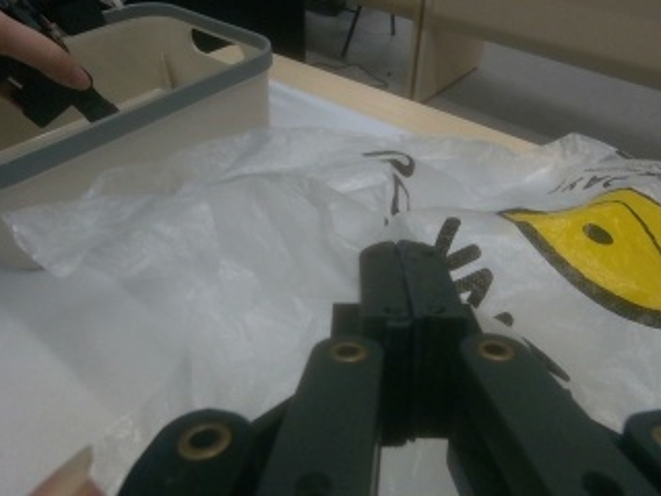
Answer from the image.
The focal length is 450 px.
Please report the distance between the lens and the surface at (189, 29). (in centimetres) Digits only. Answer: 46.5
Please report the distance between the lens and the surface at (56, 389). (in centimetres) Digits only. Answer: 26.1
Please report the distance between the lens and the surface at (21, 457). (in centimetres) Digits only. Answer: 23.5
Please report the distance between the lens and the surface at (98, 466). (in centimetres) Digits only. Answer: 23.1
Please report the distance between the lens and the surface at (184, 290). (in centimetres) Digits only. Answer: 30.3
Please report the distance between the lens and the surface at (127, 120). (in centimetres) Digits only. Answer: 31.3
